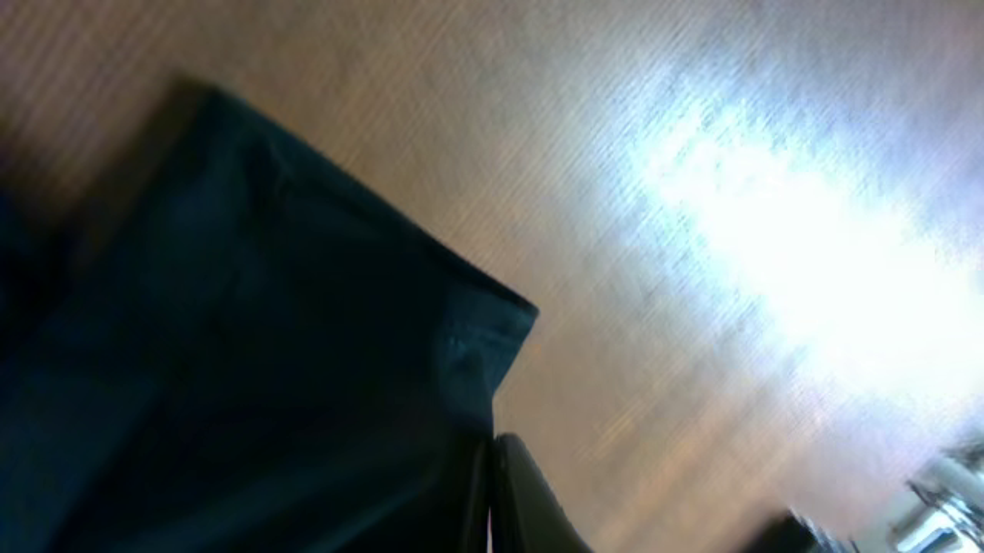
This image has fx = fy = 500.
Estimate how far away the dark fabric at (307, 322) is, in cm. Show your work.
Physical size ≈ 15.6 cm
Edges: (43, 322), (532, 322)
Apparent size = 532 - 43 = 489 px
Depth = focal length × physical size / apparent size = 500 × 15.6 / 489 = 16.0 cm
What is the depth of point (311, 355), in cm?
17.2
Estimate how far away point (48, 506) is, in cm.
16.7
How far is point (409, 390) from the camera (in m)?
0.185
